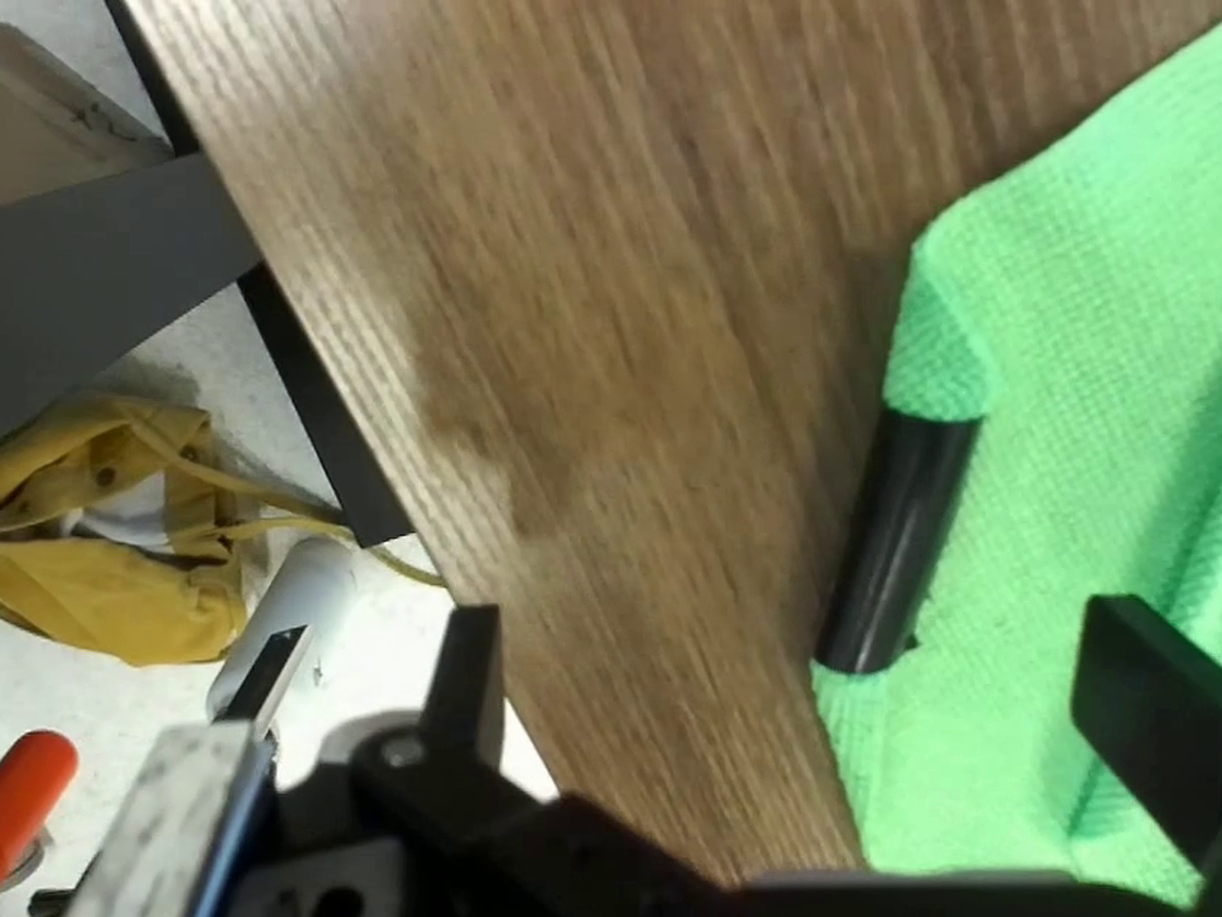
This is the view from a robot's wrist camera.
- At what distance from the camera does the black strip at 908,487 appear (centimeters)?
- 17.5 centimeters.
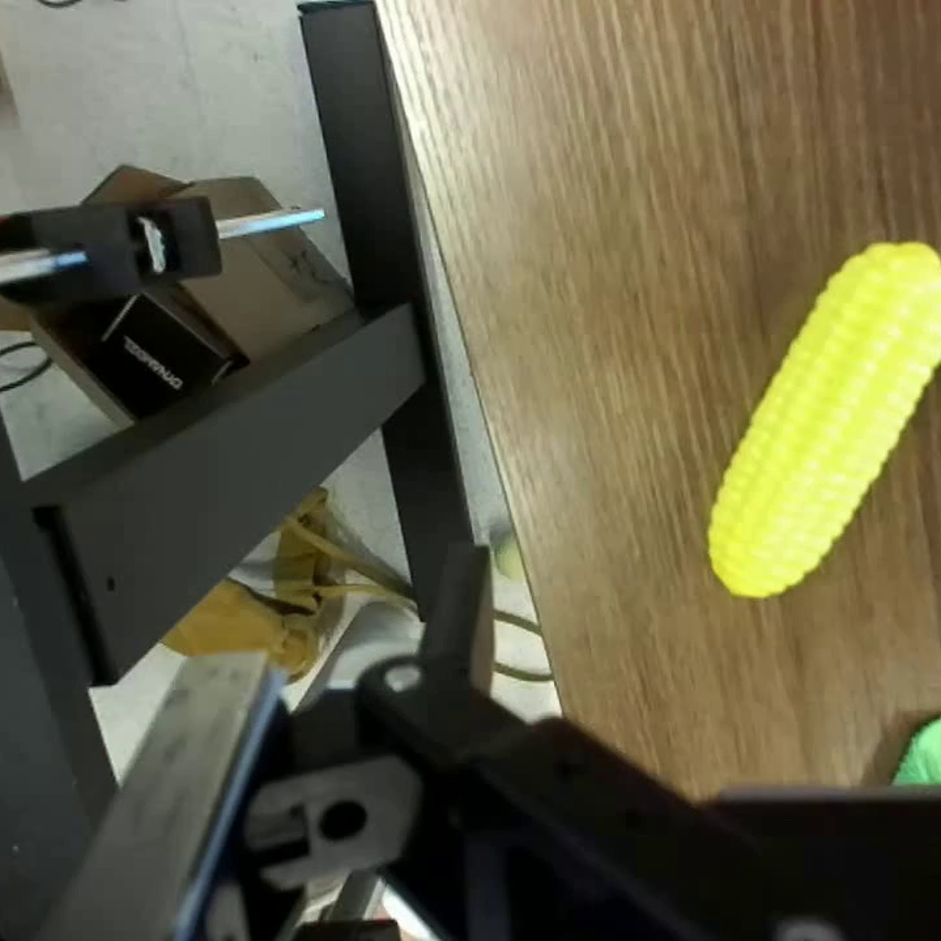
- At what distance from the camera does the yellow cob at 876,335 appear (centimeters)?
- 21.8 centimeters.
